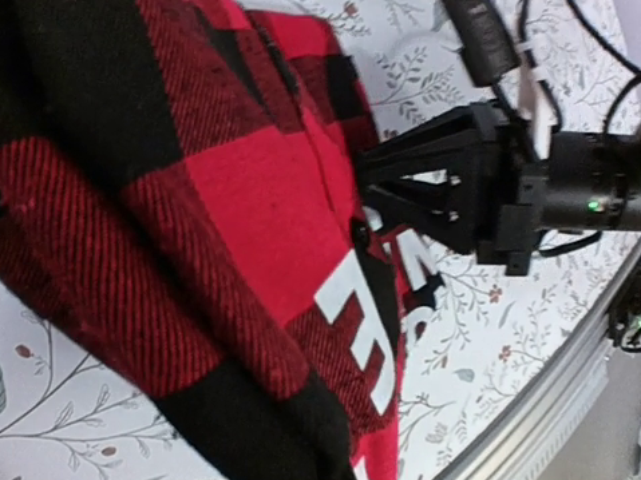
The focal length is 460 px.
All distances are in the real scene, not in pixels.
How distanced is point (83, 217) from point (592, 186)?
9.09 inches

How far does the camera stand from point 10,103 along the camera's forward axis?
48 millimetres

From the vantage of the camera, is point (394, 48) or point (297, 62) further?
point (394, 48)

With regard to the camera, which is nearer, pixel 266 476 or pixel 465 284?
pixel 266 476

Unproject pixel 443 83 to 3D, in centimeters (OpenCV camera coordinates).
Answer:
(9.4, -11.8, 32.4)

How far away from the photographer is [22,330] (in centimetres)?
18.6

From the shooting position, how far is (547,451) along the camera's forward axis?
0.456 m

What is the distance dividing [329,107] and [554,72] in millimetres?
312

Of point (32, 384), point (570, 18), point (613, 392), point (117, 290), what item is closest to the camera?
point (117, 290)

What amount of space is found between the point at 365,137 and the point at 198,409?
231 millimetres

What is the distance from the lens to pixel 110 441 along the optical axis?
0.692ft

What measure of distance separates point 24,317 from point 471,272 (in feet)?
1.020

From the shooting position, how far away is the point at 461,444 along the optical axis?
1.197 ft

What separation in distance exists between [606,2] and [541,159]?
53.5 centimetres

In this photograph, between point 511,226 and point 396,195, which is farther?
point 396,195

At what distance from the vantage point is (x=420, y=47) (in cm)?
31.1

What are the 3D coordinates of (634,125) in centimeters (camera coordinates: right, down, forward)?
(47.0, -17.0, 55.7)

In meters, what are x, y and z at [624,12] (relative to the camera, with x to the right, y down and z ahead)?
(0.477, -0.353, 0.544)

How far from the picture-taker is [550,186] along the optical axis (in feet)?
0.699

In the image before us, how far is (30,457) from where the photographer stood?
0.612 feet

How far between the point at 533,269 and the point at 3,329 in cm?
41.9

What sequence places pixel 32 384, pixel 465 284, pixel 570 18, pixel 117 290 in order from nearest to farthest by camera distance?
pixel 117 290
pixel 32 384
pixel 465 284
pixel 570 18

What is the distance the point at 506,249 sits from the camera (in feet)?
0.709
